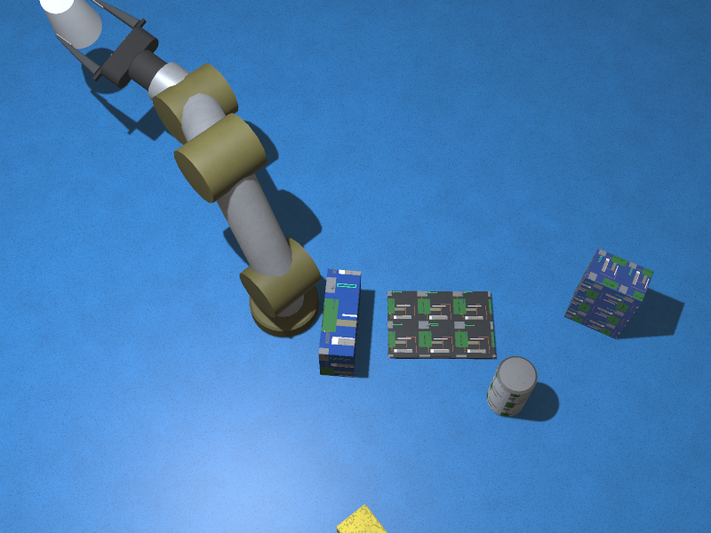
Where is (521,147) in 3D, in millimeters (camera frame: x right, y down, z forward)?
(339, -245, 1715)

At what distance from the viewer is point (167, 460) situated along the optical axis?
4.612 ft

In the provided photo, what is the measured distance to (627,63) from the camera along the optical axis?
1.822 meters

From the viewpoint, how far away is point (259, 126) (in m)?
1.734

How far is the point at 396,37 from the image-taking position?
1852mm

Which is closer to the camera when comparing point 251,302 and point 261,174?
point 251,302

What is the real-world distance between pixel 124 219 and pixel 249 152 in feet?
1.593

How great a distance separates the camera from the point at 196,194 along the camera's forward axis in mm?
1654

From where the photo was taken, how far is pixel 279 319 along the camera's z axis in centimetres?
149.1

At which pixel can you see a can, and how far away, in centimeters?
(511, 385), 134.4 centimeters

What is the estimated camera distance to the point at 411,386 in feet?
4.823

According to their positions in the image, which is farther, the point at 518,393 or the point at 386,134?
the point at 386,134

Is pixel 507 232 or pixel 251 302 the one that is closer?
pixel 251 302

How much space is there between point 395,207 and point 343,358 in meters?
0.377

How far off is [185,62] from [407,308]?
2.465ft

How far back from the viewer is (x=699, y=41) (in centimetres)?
185.3

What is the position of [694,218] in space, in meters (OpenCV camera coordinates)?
(0.663, -0.095, 1.638)

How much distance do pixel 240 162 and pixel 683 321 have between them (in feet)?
2.835

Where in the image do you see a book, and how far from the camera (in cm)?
(440, 325), 151.5 cm
